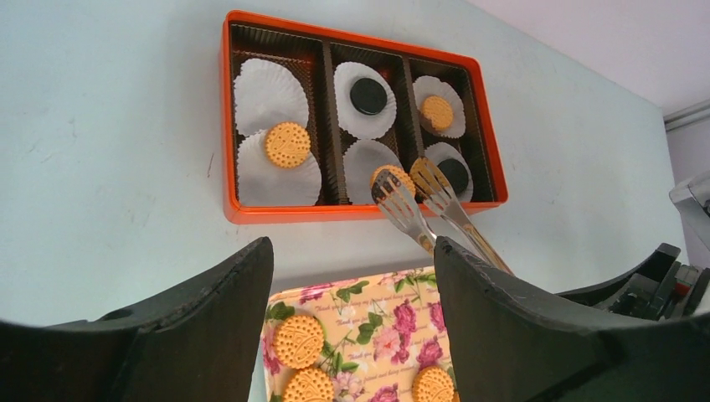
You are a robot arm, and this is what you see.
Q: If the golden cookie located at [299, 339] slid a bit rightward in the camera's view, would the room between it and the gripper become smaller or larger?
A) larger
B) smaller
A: B) smaller
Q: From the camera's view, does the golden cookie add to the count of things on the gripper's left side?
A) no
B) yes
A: B) yes
